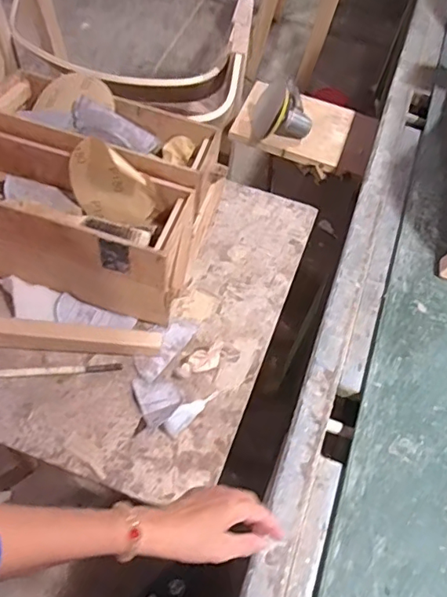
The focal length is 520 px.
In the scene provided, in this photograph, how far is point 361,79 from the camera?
2.349m

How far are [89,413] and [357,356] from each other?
38.5 cm

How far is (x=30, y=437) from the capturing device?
648 mm

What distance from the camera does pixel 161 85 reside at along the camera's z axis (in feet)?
3.668

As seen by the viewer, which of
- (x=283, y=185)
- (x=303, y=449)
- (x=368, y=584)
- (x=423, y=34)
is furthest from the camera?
(x=283, y=185)

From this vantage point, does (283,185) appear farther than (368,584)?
Yes

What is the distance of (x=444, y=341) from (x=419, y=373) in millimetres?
72

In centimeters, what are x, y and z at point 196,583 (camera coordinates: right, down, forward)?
(-5.8, 61.3, 106.3)

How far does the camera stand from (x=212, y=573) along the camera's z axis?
1071 millimetres

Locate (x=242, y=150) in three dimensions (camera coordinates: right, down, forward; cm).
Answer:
(6.4, -49.0, 177.8)

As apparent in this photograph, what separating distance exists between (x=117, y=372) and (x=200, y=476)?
0.186m

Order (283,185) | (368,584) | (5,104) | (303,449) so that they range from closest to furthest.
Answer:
(368,584)
(303,449)
(5,104)
(283,185)

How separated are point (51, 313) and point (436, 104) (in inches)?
32.78

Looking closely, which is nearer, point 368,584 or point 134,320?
point 368,584

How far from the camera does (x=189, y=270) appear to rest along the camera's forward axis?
0.825 m

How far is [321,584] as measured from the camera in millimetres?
556

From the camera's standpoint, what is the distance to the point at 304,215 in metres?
0.909

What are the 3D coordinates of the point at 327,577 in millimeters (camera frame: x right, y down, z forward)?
(118, 317, 561)

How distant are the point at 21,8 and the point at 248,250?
0.841 m

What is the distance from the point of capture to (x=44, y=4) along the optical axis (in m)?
1.255

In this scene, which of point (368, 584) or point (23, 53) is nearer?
point (368, 584)

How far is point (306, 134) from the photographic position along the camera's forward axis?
44.75 inches

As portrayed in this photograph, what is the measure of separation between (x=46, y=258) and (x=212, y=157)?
0.880ft
